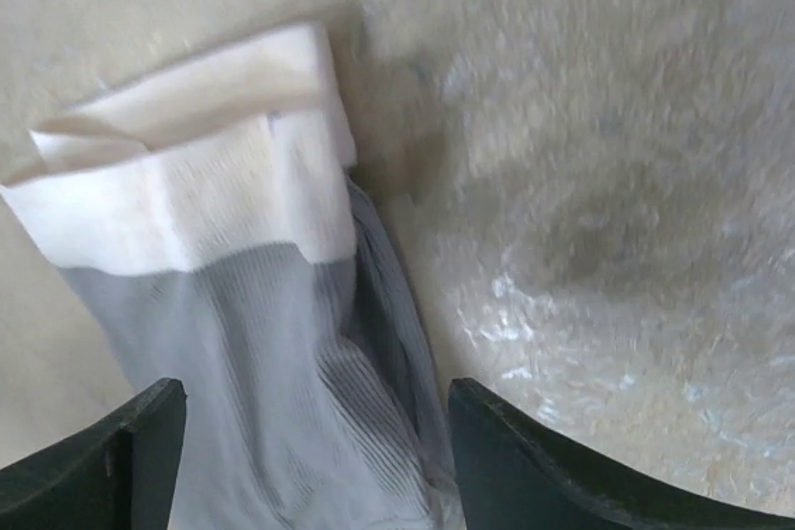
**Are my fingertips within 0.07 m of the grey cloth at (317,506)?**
No

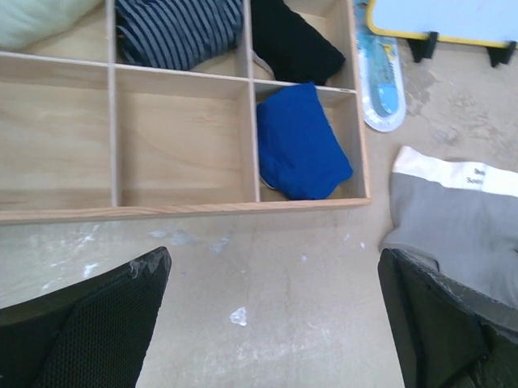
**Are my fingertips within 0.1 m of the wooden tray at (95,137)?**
No

